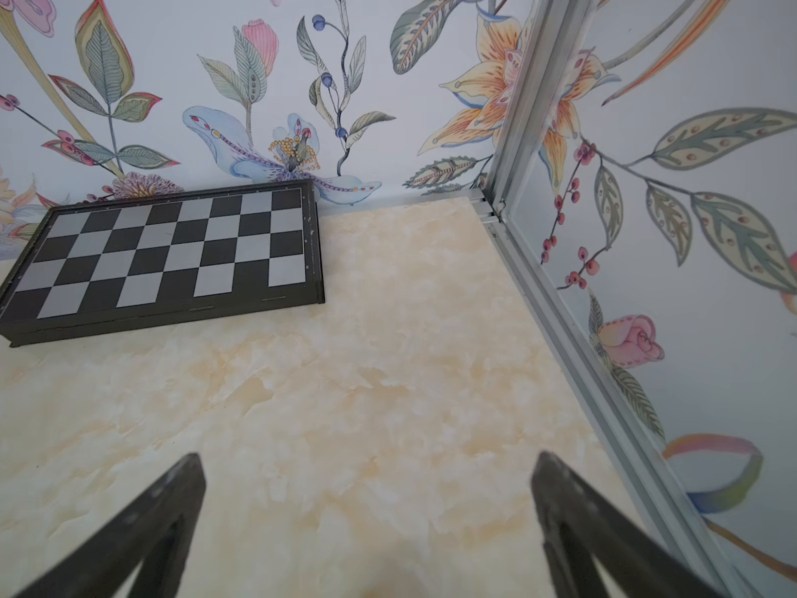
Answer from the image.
Q: my fingertips and the black checkerboard at x=201, y=252: how far apart? Tell me briefly.
A: 32.1 cm.
